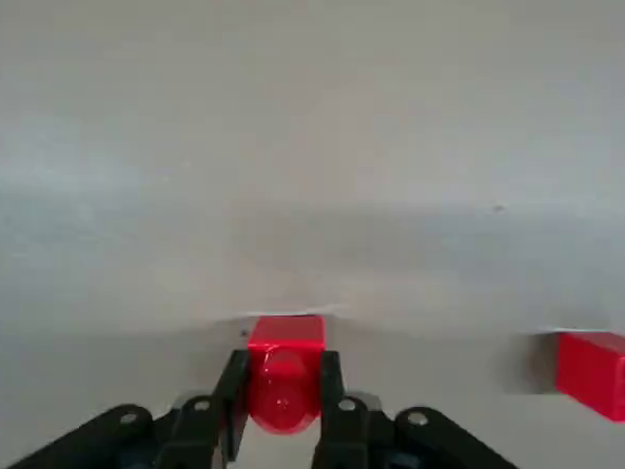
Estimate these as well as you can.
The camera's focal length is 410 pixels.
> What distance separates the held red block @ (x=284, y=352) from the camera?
153 millimeters
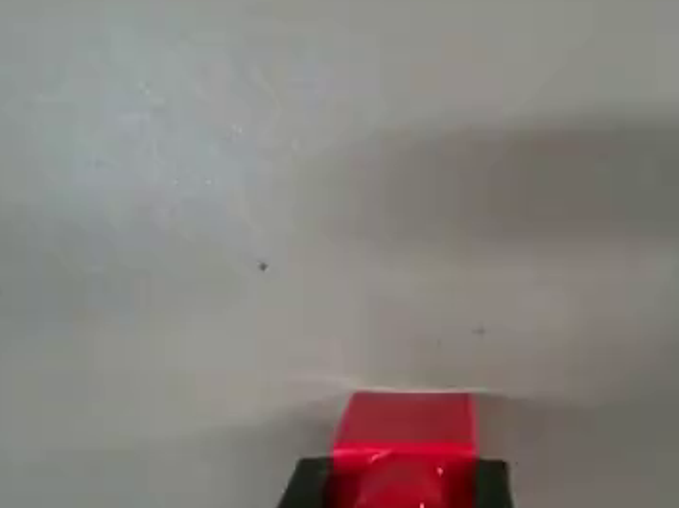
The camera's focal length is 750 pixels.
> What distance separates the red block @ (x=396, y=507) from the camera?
135 millimeters
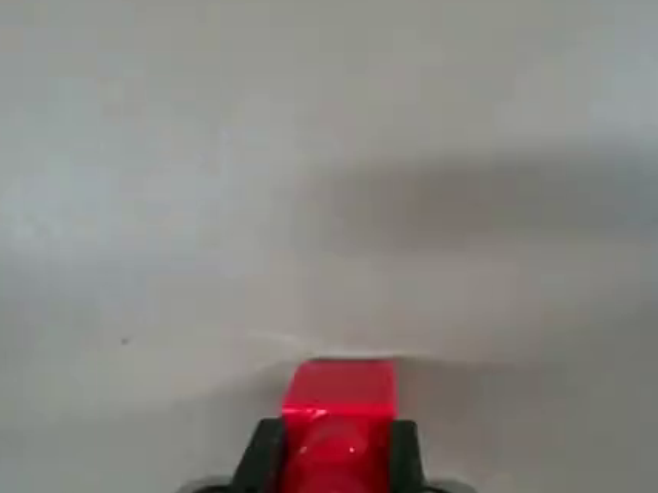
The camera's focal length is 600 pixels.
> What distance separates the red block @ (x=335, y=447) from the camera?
142 millimeters
